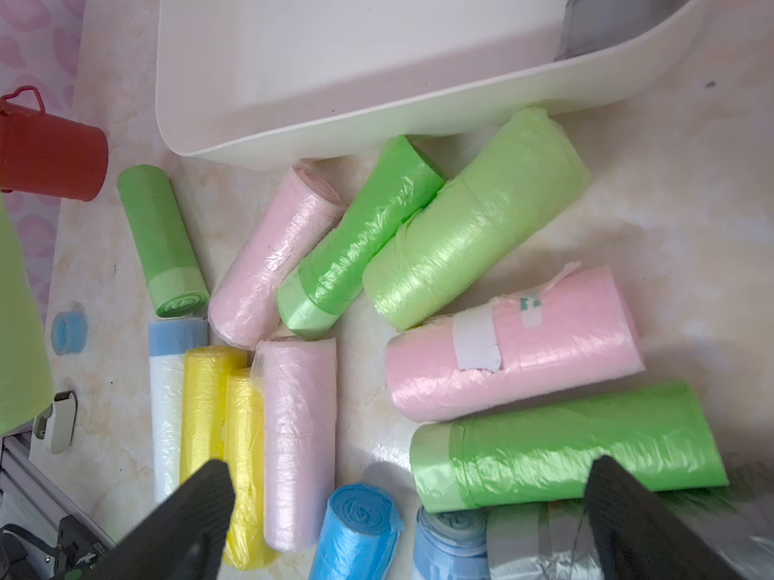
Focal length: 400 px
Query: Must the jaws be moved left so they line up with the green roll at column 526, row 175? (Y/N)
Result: N
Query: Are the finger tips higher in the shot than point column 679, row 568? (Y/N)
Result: Y
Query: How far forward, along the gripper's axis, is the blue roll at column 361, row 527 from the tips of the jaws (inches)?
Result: About 3.5 inches
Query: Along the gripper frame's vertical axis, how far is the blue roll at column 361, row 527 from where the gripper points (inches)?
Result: 6.6 inches down
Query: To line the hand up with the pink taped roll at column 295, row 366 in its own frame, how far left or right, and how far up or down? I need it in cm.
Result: 7.4 centimeters left, 9.5 centimeters down
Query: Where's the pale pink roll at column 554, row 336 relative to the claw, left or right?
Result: Right
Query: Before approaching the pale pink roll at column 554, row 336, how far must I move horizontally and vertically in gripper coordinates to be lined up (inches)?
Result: 2.8 inches right, 1.1 inches down
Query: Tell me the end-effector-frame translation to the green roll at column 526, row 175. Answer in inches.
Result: 2.4 inches right, 1.3 inches up, 5.2 inches forward
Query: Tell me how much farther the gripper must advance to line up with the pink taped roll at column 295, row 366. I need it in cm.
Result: About 14.7 centimeters
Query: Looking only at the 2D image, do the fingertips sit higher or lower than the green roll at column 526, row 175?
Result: Lower
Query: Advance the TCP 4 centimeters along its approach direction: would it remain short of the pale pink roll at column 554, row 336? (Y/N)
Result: Y
